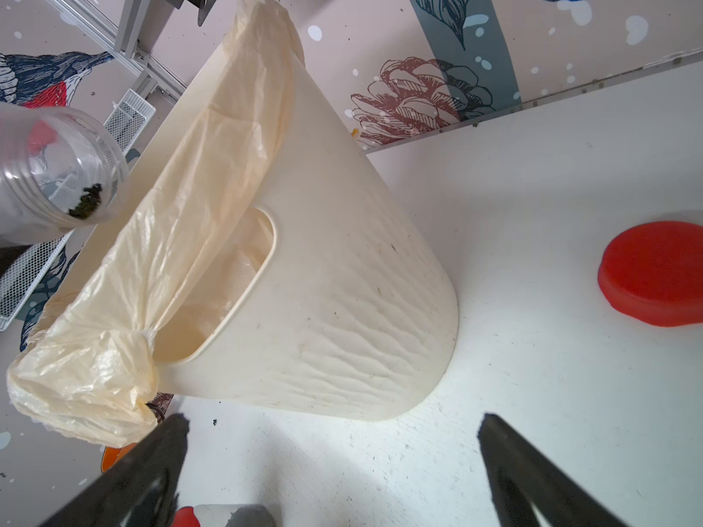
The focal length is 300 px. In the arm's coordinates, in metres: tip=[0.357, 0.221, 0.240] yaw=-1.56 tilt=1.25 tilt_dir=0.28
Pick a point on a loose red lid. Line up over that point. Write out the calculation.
Loose red lid: pixel (670, 274)
Going straight down, the gripper lands at: (513, 487)
Offset right in the picture ≈ 0.148 m
Offset up in the picture ≈ 0.105 m
Picture right, in the arm's axes = (cos(yaw), sin(yaw)) = (cos(-1.56), sin(-1.56)) = (0.011, -1.000)
Picture up, in the arm's axes = (-sin(yaw), cos(yaw)) = (1.000, 0.011)
Move = offset right * picture right + offset up * picture up = 0.148 * (0.011, -1.000) + 0.105 * (1.000, 0.011) = (0.107, -0.147) m
Goal = tip + move = (0.357, 0.221) + (0.107, -0.147) = (0.464, 0.074) m
Length of the move = sqrt(0.107^2 + (-0.147)^2) = 0.182 m
Already lined up (within 0.02 m)? 0.182 >= 0.02, so no
